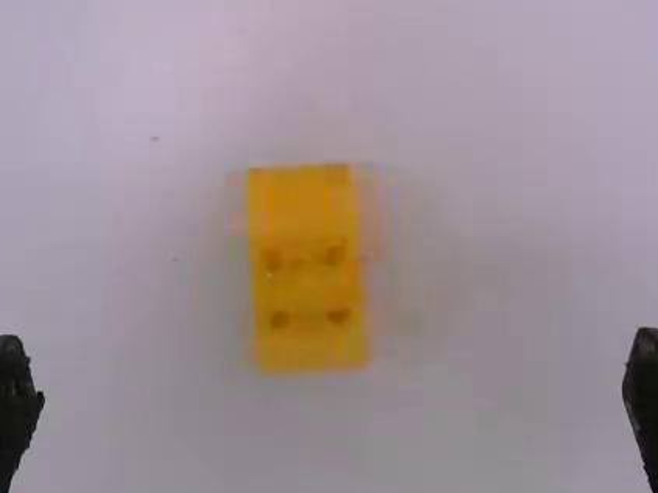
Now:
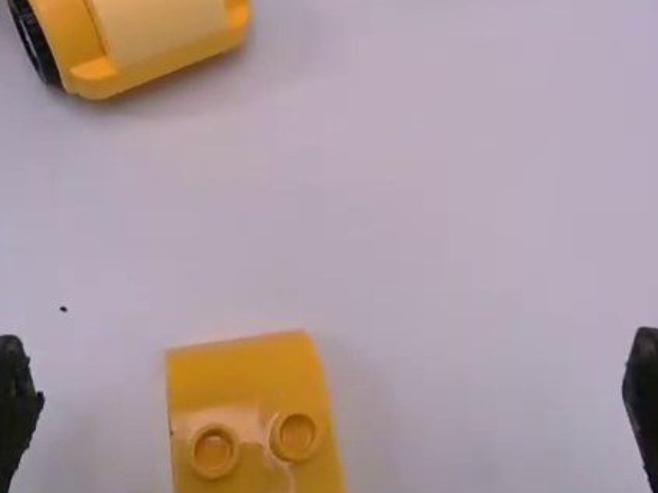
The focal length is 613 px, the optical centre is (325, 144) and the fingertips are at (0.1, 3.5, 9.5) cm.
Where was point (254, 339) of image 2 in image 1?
[305, 171]
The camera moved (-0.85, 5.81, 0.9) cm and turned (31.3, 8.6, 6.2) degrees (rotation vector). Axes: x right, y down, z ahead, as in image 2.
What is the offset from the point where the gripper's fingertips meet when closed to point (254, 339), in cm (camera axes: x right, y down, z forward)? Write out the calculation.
Match in image 1: (305, 171)
Lens distortion: small
With the camera's turn undone = (305, 171) rotated by (-31.3, -8.6, -6.2) degrees = (221, 568)
Shift in y = 568 − 339 = 229 px
Pixels from centre = 568 − 144 = 424 px
Depth = (focal length × move down − pixels from centre × move ahead) / shift = (613 × 5.81 − 424 × 0.9) / 229 = (3561.53 − 381.6) / 229 = 3179.93 / 229 = 13.9 cm
Right of the camera = (x − centre x) × depth / focal length = (254 − 325) × 13.9 / 613 = -1.6 cm
Down from the camera = (y − centre y) × depth / focal length = (339 − 144) × 13.9 / 613 = 4.4 cm
Offset = (right, down, depth) − fingertips = (-1.6, 4.4, 13.9) − (0.1, 3.5, 9.5) = (-1.7, 0.9, 4.4) cm
Would closing now pinch that exact spot? no
